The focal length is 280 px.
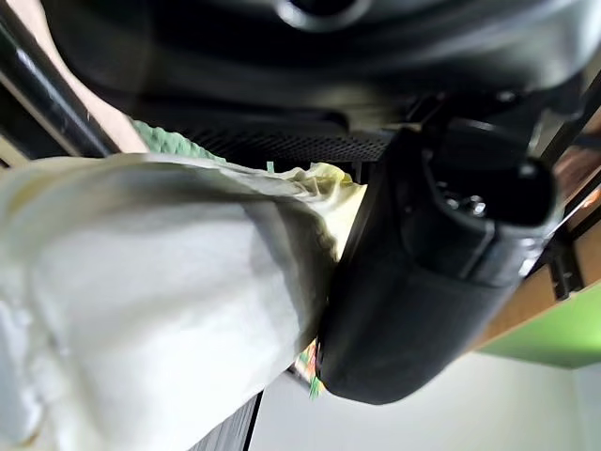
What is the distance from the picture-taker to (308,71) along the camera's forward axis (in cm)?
4.7

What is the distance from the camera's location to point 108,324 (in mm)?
62

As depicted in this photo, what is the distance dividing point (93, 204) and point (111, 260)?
1.5cm

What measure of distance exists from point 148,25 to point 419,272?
0.06 meters

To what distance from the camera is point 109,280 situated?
64 millimetres

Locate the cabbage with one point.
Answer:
(141, 309)

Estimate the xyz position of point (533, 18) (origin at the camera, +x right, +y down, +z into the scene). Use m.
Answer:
(0.029, -0.030, 0.038)

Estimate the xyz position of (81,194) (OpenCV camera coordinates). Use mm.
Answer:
(-56, -11, 68)

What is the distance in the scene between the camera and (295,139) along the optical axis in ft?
0.23

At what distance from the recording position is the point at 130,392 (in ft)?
0.20

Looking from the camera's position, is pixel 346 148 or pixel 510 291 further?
pixel 346 148

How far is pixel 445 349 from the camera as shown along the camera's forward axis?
0.211 feet

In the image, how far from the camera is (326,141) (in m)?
0.07

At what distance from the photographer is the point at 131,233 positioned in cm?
6.6

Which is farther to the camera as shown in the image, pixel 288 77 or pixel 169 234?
pixel 169 234

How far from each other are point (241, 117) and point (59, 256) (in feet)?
0.16

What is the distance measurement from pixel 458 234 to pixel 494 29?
3.0cm
